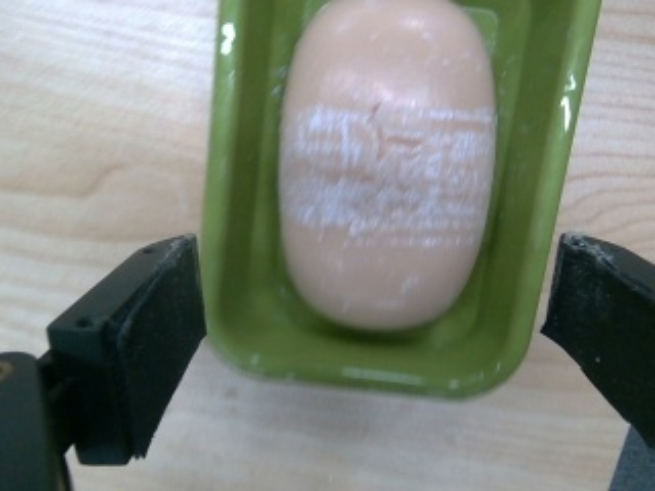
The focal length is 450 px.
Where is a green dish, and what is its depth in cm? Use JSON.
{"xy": [449, 359], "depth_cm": 12.5}
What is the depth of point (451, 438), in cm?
16.5
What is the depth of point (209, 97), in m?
0.145
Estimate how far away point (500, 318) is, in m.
0.120
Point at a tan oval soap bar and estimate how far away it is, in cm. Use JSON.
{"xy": [389, 127], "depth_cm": 10.8}
